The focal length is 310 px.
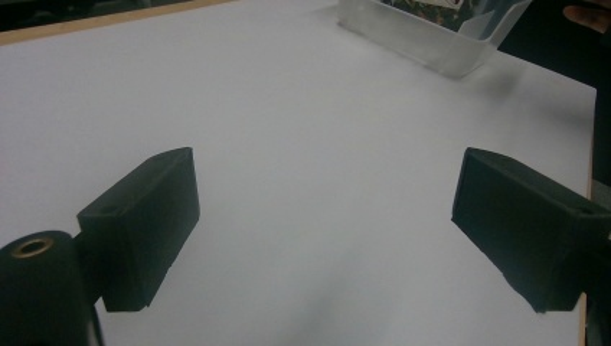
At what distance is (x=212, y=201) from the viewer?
8.22 inches

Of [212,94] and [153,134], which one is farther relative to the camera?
[212,94]

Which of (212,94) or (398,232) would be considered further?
(212,94)

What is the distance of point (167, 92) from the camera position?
0.944 ft

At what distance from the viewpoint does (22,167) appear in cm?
20.1

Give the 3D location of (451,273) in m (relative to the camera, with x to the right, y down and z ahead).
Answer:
(0.093, 0.064, 0.199)

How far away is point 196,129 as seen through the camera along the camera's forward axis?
0.259 m

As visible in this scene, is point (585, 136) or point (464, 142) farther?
point (585, 136)

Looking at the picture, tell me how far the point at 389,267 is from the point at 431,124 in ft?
0.617

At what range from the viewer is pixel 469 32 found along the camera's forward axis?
401 mm

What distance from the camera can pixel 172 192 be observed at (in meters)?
0.081

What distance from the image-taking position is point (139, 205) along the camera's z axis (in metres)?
0.068

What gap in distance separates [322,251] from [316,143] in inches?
4.22

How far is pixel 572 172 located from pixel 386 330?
275mm

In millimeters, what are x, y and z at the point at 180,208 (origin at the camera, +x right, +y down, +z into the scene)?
(-34, 10, 86)

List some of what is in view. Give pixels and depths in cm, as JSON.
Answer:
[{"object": "tub", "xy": [433, 39], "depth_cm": 40.0}]

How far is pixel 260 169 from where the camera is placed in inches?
9.35
